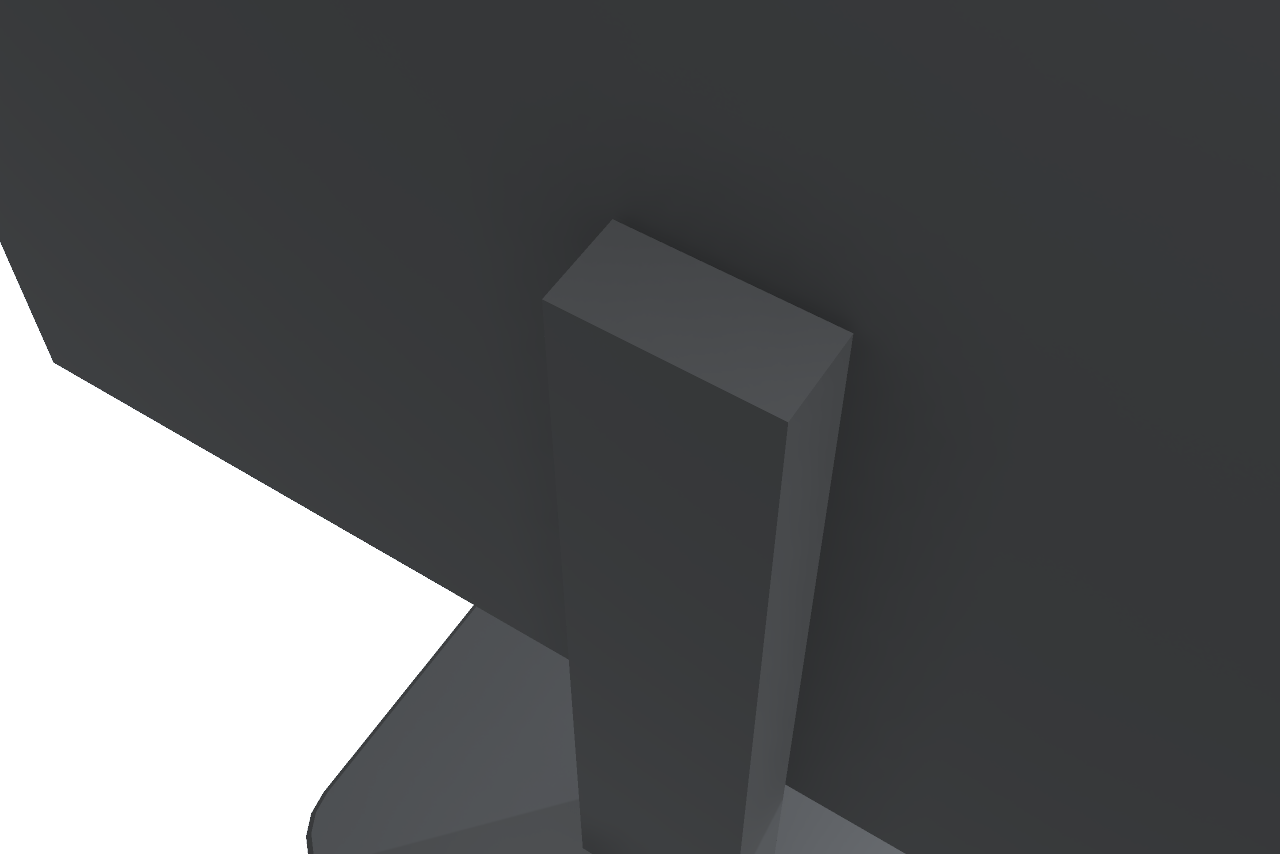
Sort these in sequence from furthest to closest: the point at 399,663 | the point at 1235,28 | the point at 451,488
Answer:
the point at 399,663 → the point at 451,488 → the point at 1235,28

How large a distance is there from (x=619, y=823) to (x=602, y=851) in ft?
0.101

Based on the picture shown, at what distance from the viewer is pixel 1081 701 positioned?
0.384 metres

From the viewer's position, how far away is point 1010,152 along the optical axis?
0.923ft

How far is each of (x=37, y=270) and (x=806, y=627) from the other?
10.84 inches

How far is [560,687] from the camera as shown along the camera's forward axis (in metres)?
0.592

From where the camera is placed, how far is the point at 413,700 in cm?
58.9

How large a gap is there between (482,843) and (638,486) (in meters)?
0.229

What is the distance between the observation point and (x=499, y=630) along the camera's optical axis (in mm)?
605

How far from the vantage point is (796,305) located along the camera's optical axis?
13.43 inches

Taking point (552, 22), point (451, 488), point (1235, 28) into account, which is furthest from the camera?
point (451, 488)

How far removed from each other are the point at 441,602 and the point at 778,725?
0.669ft

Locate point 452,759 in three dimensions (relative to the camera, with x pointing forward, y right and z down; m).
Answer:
(0.576, -0.062, 0.109)

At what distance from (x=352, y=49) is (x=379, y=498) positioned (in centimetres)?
18.7

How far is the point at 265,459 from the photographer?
54.9 cm

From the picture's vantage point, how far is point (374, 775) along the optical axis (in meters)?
0.573

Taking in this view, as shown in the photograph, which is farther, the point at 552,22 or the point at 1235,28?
the point at 552,22

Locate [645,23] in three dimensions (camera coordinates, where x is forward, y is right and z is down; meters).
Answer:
(0.308, 0.001, -0.071)

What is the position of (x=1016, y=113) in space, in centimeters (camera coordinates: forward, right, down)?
(27.5, 5.9, -4.9)

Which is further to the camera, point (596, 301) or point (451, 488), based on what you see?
point (451, 488)

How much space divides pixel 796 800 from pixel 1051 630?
0.214 metres

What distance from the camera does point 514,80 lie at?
341 mm
